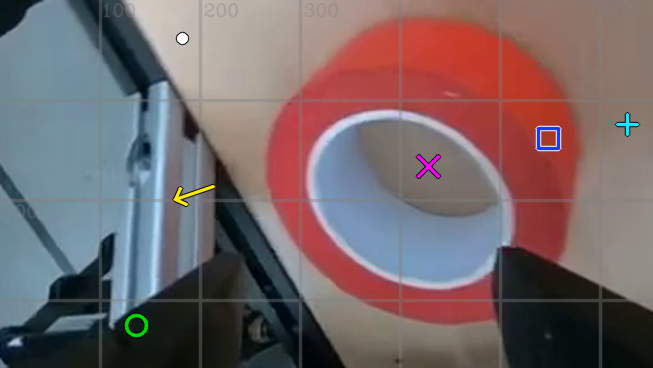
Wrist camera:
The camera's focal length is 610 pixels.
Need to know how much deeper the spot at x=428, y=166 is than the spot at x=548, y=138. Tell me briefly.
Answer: 3.3 cm, approximately.
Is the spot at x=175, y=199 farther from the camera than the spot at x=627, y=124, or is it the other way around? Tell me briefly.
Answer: That would be the spot at x=175, y=199.
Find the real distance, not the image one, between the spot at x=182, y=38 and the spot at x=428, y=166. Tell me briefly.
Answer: Roughly 7.1 cm in a straight line.
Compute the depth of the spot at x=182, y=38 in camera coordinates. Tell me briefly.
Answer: Approximately 15.6 cm.
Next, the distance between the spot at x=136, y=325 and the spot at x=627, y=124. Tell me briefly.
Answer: Looks like 9.9 cm.
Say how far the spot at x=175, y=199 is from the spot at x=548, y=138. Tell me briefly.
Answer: Around 9.4 cm.
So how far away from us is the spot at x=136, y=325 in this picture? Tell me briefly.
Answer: 7.3 cm or so.
